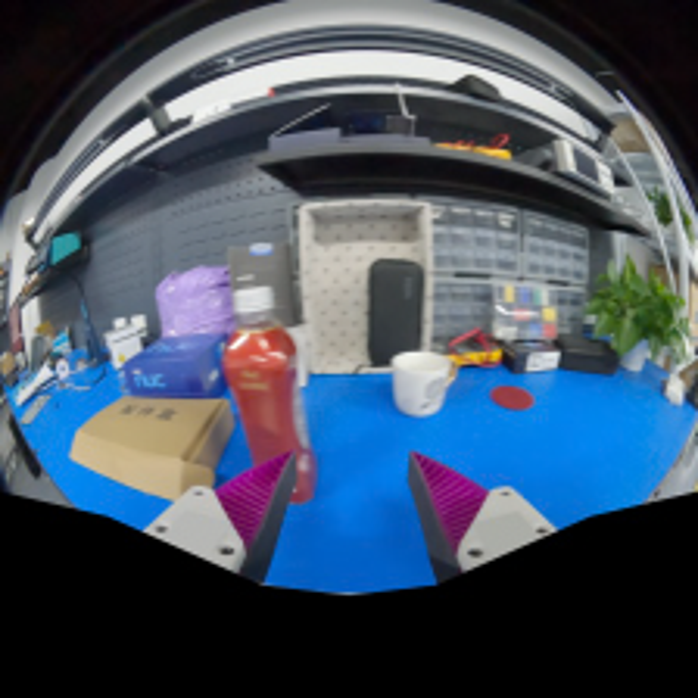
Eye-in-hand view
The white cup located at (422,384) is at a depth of 38.5 cm.
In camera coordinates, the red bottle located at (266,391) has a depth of 21.7 cm.
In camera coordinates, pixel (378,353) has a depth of 56.8 cm.
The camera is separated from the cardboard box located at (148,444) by 25.0 cm.
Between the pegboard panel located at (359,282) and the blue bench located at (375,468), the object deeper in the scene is the pegboard panel.
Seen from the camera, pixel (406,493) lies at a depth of 27.3 cm.
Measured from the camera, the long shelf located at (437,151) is 40.9 cm away.
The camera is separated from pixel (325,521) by 24.2 cm.
